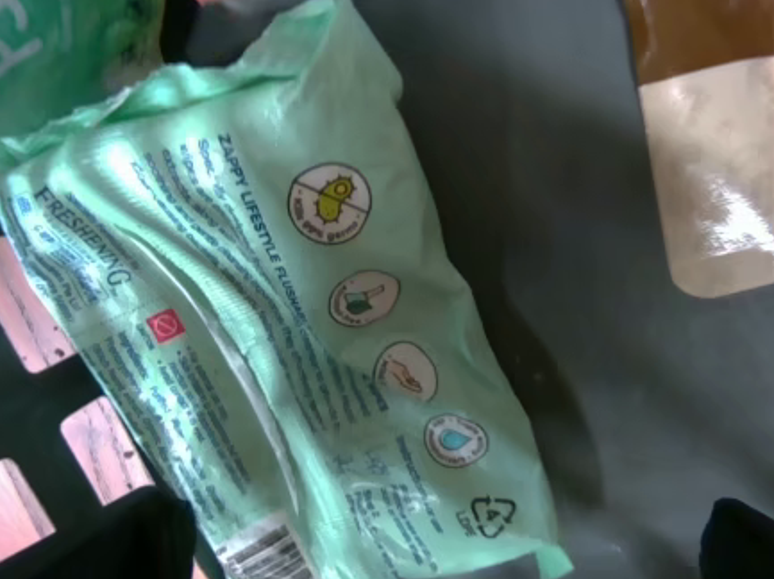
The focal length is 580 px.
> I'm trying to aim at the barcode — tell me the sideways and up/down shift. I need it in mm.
Left by 37 millimeters, then down by 28 millimeters
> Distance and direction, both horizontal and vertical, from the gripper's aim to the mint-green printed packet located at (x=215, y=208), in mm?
Left by 33 millimeters, then up by 49 millimeters
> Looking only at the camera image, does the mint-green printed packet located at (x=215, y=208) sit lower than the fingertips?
No
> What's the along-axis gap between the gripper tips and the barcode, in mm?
16 millimeters
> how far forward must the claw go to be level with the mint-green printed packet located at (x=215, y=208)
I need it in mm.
13 millimeters
